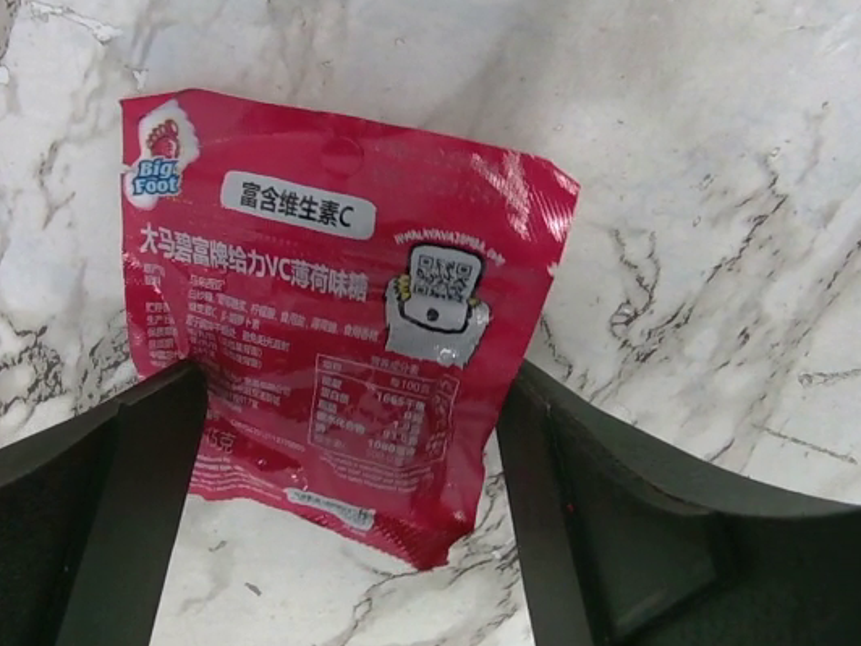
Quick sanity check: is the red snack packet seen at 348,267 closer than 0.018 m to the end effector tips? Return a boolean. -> false
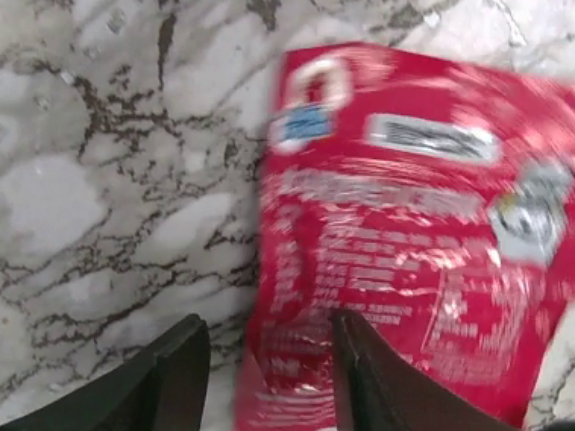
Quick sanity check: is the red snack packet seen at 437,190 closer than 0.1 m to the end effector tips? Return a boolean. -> true
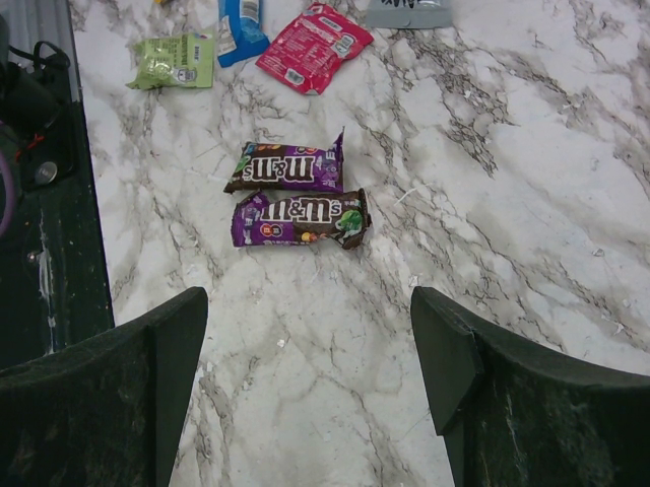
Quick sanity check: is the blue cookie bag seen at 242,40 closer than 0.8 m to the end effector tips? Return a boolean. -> true
